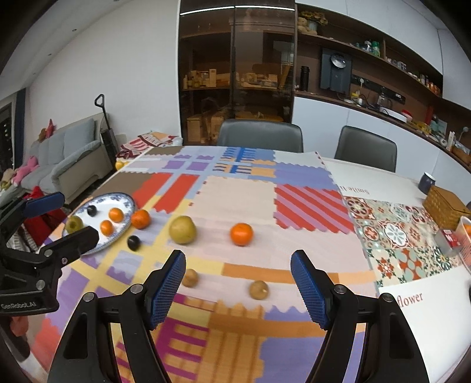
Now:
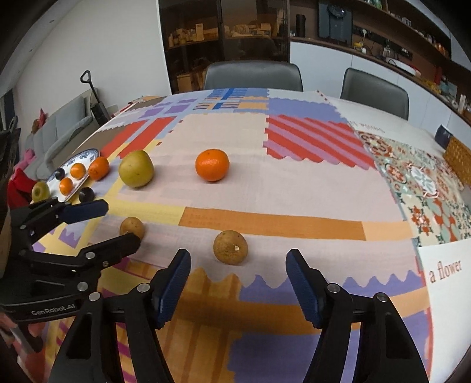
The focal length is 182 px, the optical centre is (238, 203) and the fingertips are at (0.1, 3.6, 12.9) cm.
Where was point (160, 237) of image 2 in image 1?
[209, 282]
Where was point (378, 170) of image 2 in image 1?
[356, 233]
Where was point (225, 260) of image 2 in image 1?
[255, 297]
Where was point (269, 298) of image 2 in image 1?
[281, 318]
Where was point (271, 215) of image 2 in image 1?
[281, 270]
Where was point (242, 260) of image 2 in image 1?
[265, 297]
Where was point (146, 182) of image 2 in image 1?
[190, 240]
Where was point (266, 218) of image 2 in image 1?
[278, 272]
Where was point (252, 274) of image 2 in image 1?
[270, 305]
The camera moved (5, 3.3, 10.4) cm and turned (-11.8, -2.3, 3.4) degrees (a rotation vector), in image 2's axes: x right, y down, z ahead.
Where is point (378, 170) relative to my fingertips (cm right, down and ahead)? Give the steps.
Same point in image 1: (356, 233)
Lens distortion: too large to triangulate
Depth by eye ≈ 22.0 cm
Right of the camera ≈ 22.0 cm
Down from the camera ≈ -5.1 cm
Offset = (right, down, depth) − fingertips = (22.0, -5.1, 22.0) − (0.1, 3.6, 12.9) = (21.9, -8.7, 9.1) cm
Between the fingers? no
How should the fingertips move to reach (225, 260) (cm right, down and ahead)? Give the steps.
Same point in image 1: (255, 297)
Lens distortion: too large to triangulate
Depth by eye ≈ 13.4 cm
Right of the camera ≈ -1.0 cm
Down from the camera ≈ 4.4 cm
Offset = (right, down, depth) − fingertips = (-1.0, 4.4, 13.4) − (0.1, 3.6, 12.9) = (-1.1, 0.8, 0.5) cm
Between the fingers? yes
